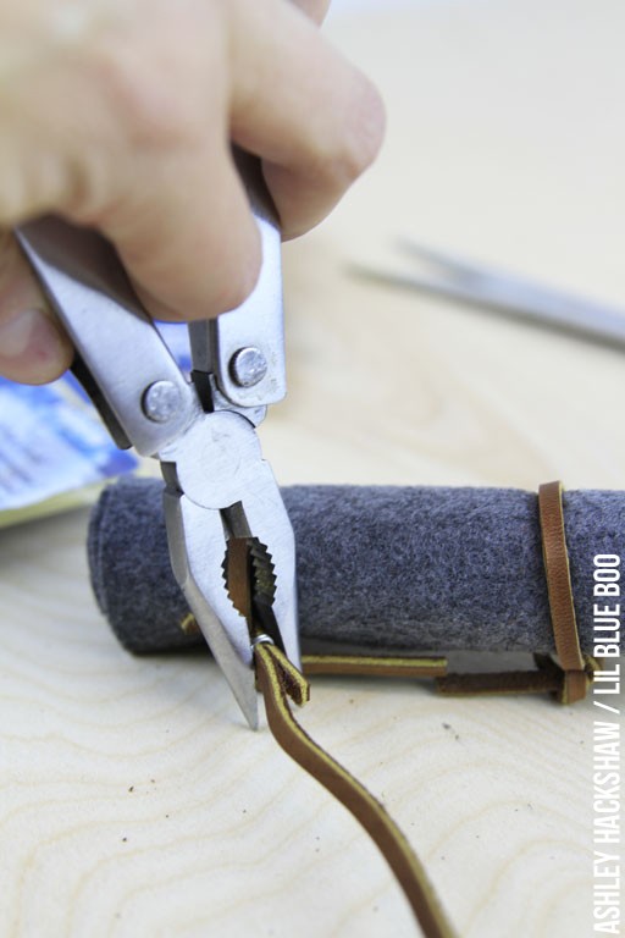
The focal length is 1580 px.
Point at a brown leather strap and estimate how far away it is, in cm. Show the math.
Pixel: (560, 591)
Opposite edges: (546, 484), (573, 701)
Apparent size = √((573 − 546)² + (701 − 484)²) = 219 px
Real size ≈ 4.7 cm
Distance = focal length × real size / apparent size = 1580 × 4.7 / 219 = 33.9 cm
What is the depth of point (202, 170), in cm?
26.5
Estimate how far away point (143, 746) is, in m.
0.339
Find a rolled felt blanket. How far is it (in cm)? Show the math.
Pixel: (374, 567)
Opposite edges: (92, 570), (623, 548)
Apparent size = √((623 − 92)² + (570 − 548)²) = 531 px
Real size ≈ 11.6 cm
Distance = focal length × real size / apparent size = 1580 × 11.6 / 531 = 34.5 cm
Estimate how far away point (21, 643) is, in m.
0.371
